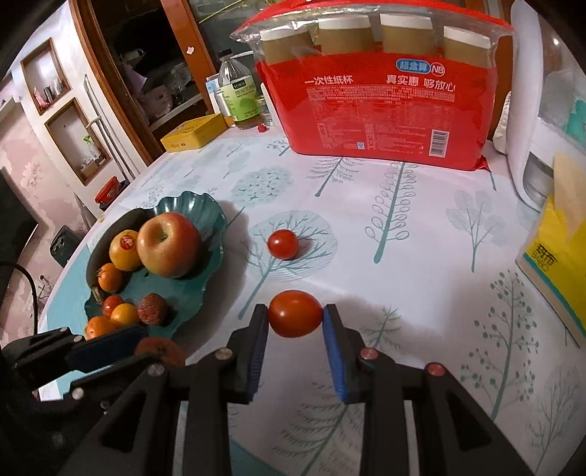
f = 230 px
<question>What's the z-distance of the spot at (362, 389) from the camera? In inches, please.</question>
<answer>2.4 inches.</answer>
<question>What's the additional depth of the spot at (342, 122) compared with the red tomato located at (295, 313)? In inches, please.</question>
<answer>5.2 inches.</answer>
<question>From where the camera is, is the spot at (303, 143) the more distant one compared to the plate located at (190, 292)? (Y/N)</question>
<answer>Y.</answer>
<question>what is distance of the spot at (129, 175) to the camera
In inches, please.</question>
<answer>47.3 inches.</answer>
